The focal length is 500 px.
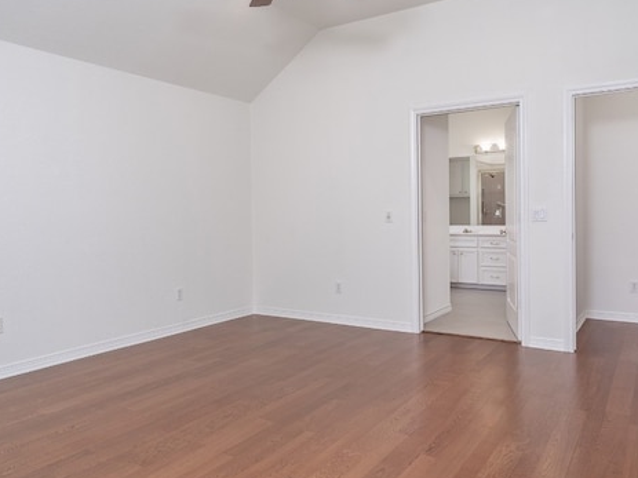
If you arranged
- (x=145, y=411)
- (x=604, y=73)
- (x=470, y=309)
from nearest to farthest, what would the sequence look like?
(x=145, y=411), (x=604, y=73), (x=470, y=309)

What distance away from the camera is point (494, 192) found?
7.61m

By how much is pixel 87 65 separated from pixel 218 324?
2.84m

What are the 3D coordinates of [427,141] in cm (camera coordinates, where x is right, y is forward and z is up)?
(115, 524, 104)

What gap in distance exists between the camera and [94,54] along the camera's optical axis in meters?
4.19

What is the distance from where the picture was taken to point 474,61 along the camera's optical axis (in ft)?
14.6

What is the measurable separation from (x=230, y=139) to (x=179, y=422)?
3.53 m

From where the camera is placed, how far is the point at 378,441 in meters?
2.63

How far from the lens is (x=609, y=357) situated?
3974 mm

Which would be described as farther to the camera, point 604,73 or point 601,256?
point 601,256

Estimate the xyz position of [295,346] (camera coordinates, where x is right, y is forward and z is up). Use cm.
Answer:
(-21, 452, -95)

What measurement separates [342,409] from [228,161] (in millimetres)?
3435

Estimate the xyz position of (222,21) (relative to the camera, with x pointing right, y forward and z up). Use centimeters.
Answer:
(-88, 454, 200)

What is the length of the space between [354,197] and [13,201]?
3.05 meters

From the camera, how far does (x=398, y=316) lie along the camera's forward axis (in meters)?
5.01

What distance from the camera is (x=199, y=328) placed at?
17.4 feet

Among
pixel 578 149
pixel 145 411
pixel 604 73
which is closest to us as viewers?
pixel 145 411

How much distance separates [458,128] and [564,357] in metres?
4.75

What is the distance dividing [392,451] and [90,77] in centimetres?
380

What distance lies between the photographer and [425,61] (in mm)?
4718

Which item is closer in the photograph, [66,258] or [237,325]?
[66,258]

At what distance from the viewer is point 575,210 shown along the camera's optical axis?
435 centimetres

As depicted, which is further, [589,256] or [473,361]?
[589,256]
